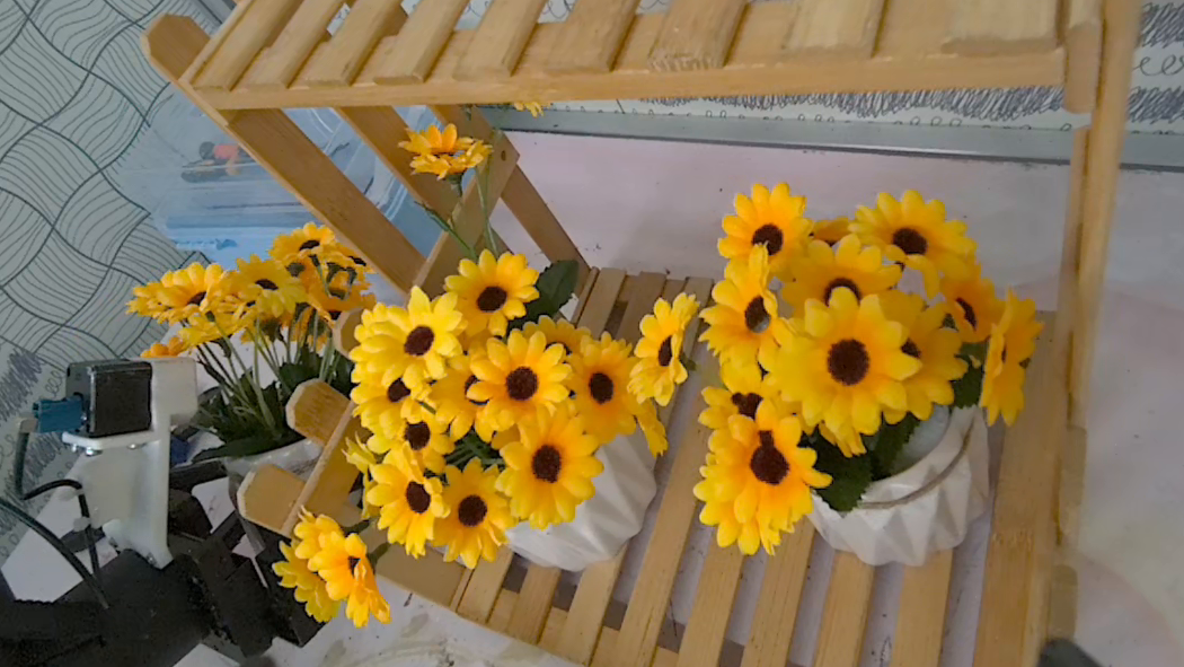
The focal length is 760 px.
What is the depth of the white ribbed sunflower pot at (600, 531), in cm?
36.1
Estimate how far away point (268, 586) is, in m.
0.384
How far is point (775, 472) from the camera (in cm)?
23.4
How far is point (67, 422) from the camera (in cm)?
33.6
